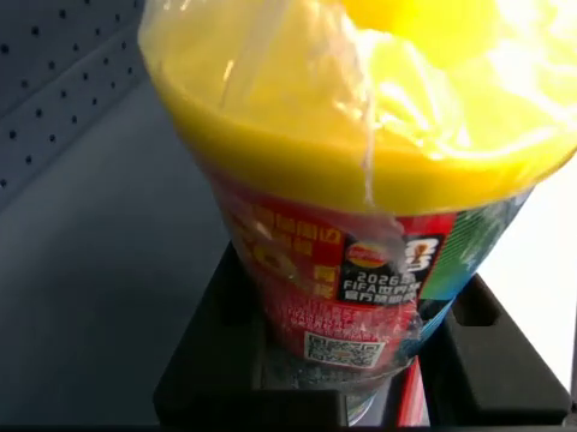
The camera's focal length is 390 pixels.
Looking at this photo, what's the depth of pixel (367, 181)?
1.8 in

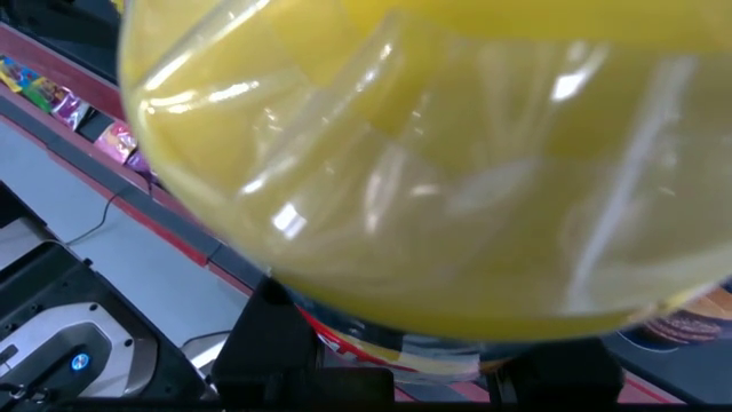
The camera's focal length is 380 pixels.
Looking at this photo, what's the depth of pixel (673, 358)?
10.3 in

